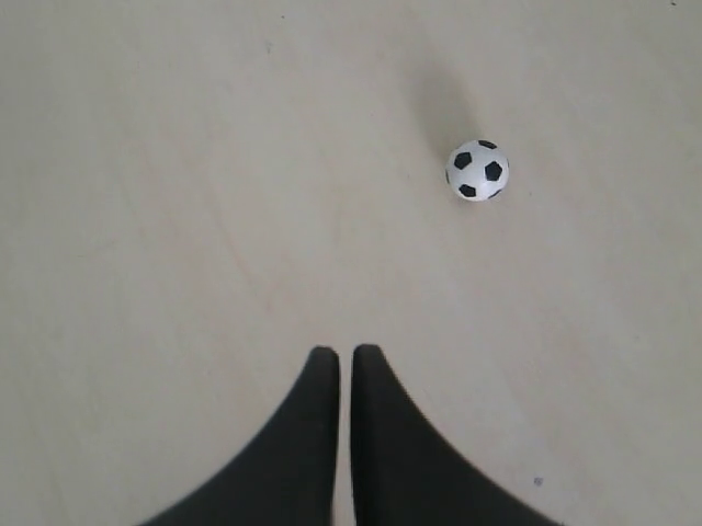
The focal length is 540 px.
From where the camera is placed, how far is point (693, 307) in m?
0.304

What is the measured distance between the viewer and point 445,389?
1.023ft

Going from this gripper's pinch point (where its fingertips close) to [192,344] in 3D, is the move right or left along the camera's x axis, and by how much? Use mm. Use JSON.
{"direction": "left", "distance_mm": 96}

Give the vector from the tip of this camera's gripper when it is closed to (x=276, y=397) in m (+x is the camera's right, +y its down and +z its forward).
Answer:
(-0.042, 0.061, 0.203)

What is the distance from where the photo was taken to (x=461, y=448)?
30.4 centimetres

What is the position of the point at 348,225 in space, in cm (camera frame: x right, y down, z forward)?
(0.0, -1.0, 34.0)

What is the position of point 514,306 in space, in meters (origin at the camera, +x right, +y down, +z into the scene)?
(0.097, 0.038, 0.317)

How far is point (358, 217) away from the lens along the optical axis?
34.0 centimetres

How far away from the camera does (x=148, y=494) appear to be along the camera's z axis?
1.053 feet

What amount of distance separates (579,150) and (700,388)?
5.84 inches

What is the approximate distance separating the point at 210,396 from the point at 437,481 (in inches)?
11.19

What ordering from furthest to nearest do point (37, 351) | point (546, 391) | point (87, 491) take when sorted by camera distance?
point (37, 351)
point (87, 491)
point (546, 391)

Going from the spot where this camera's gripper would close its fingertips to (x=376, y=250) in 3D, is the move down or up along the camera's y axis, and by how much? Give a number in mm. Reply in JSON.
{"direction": "up", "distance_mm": 26}

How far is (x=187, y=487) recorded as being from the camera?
1.046 feet

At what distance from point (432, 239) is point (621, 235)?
0.108 m

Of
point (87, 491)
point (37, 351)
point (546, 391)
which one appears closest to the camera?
point (546, 391)

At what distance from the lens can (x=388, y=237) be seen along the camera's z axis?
0.335m

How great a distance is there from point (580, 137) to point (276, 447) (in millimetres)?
312

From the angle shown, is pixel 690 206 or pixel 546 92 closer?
pixel 690 206

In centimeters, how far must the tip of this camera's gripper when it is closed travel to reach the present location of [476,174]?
20.9

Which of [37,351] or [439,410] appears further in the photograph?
[37,351]

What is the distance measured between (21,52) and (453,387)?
38.2 centimetres

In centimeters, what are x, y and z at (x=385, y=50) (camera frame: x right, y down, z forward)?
(2.4, -12.7, 36.2)

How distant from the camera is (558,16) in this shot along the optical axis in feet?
1.155

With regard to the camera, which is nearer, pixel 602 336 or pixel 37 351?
pixel 602 336

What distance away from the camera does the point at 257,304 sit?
33.7cm
